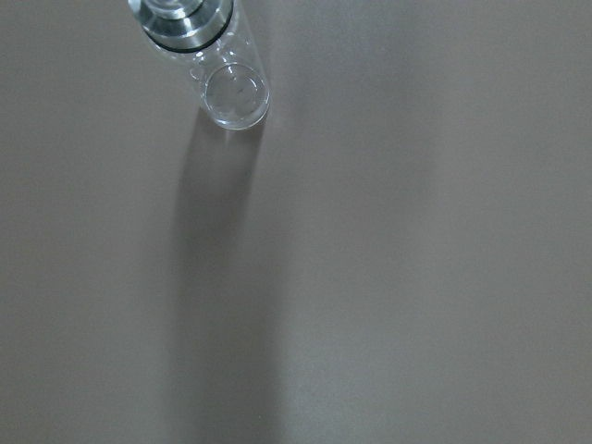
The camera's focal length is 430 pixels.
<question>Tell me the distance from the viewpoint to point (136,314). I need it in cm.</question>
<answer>~38.0 centimetres</answer>
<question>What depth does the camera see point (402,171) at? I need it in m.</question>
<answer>~0.374 metres</answer>
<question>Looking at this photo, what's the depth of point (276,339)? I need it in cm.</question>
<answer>~37.5 centimetres</answer>
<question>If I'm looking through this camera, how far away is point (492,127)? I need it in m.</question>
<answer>~0.372 metres</answer>
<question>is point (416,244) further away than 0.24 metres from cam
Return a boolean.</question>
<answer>True</answer>
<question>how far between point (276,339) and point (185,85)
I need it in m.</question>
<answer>~0.239 metres</answer>
